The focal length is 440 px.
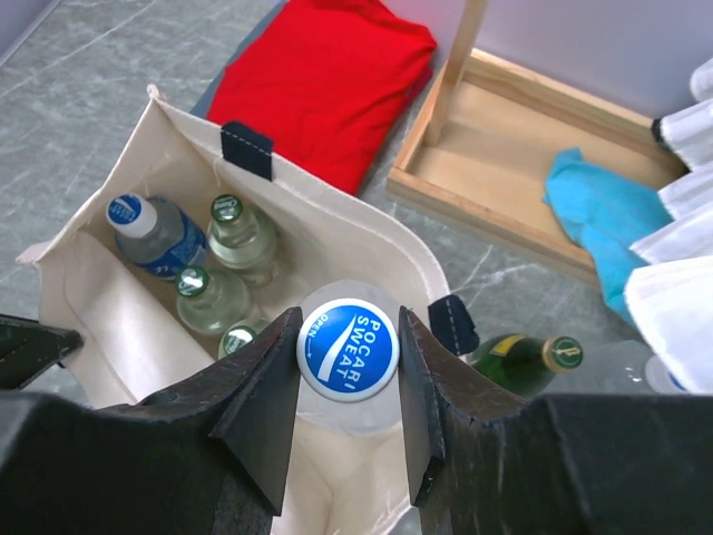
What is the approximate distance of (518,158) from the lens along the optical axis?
0.595 meters

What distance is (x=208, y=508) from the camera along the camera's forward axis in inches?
2.66

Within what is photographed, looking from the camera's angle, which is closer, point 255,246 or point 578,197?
point 255,246

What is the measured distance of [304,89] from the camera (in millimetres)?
557

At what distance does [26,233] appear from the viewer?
0.534 metres

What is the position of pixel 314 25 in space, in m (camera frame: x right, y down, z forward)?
(-0.069, -0.327, 0.594)

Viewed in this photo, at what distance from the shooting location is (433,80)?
625mm

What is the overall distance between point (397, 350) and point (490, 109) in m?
0.571

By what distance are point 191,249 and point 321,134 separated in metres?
0.236

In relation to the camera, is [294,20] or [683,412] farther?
[294,20]

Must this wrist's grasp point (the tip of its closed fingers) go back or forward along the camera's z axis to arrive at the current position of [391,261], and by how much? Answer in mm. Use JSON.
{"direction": "forward", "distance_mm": 173}

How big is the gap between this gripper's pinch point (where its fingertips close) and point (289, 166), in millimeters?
166

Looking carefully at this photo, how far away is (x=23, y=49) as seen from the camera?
61.9 centimetres

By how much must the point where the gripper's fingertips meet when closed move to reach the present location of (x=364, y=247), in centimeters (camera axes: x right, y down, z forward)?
(0.5, -3.1, 17.7)

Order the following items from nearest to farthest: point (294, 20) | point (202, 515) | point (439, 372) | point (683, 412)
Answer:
point (683, 412) < point (202, 515) < point (439, 372) < point (294, 20)

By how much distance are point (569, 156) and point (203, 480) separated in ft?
2.039

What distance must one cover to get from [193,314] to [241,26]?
0.483 metres

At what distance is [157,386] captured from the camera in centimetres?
30.7

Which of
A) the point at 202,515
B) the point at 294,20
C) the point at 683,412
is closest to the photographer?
the point at 683,412

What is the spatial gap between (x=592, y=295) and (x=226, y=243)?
17.35 inches

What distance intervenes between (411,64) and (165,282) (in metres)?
0.416

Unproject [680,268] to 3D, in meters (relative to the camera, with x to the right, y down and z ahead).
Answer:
(0.179, 0.002, 0.246)

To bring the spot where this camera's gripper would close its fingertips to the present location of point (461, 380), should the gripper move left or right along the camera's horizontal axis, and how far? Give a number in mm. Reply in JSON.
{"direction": "right", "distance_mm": 24}

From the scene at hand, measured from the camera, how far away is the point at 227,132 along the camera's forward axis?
28.5 cm

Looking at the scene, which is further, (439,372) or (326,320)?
(326,320)

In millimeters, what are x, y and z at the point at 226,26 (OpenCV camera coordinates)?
(-207, -357, 649)

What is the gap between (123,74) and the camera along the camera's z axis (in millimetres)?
614
